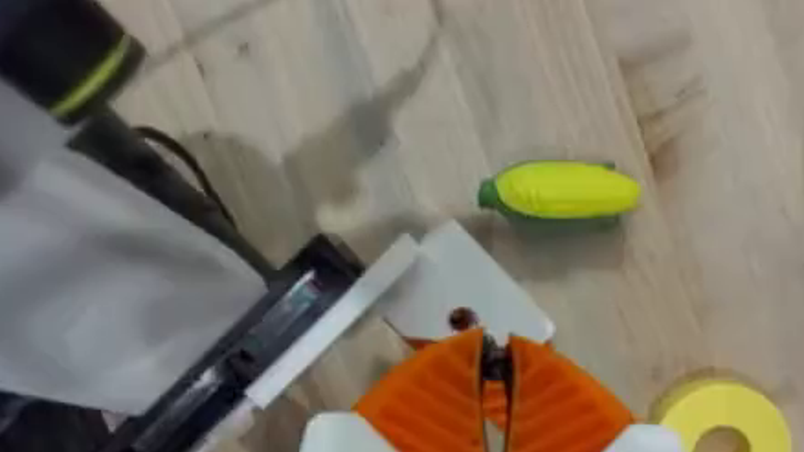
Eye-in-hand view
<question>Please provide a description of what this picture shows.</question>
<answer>The picture shows a pale wooden surface holding a yellow and green corn-like object, a yellow ring, a white block and a black and white device, with orange gripper fingers at the bottom edge.</answer>
<question>How broad is the vegetable located at (560, 192) in m?</question>
<answer>0.033 meters</answer>
<question>Along whichever side is longest, how long is the vegetable located at (560, 192) in m?</question>
<answer>0.092 meters</answer>
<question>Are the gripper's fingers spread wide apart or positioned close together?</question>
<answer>The gripper's fingers are positioned close together.</answer>
